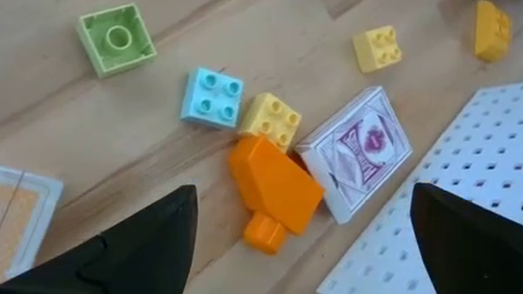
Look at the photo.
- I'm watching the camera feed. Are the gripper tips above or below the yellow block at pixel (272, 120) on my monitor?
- Below.
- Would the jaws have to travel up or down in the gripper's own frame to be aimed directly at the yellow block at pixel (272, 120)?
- Down.
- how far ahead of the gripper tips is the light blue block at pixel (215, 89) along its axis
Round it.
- 15 centimeters.
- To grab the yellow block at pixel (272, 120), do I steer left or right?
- Left.
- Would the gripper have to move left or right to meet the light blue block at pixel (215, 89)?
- Left.
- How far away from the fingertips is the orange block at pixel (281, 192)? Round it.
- 15 centimeters.
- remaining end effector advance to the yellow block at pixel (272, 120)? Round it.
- 16 centimeters.
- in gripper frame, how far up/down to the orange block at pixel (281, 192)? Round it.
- Down 7 centimeters.
